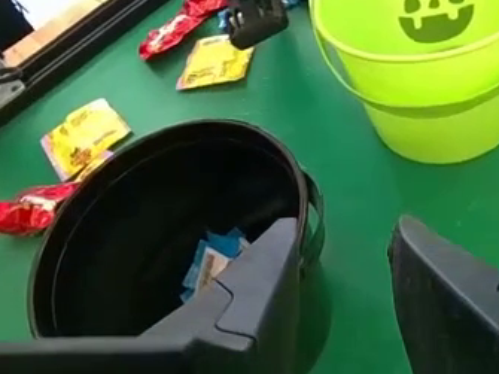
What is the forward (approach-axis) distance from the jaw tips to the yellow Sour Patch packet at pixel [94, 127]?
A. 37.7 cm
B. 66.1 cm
A
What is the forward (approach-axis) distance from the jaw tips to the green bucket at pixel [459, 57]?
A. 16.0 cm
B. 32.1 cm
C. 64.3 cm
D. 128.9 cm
A
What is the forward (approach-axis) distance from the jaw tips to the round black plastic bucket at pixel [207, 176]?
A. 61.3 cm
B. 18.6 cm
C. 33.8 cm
B
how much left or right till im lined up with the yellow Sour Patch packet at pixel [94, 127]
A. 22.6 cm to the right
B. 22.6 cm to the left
B
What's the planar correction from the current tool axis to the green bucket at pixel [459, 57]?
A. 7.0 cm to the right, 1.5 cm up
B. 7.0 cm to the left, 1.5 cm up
A
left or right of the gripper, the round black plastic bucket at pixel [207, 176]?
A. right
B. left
B
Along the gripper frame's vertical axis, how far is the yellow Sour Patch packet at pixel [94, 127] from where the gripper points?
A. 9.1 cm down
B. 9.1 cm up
A
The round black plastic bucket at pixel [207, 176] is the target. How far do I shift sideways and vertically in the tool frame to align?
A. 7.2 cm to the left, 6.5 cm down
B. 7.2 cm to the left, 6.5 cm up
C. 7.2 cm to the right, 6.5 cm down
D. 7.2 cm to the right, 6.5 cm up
A
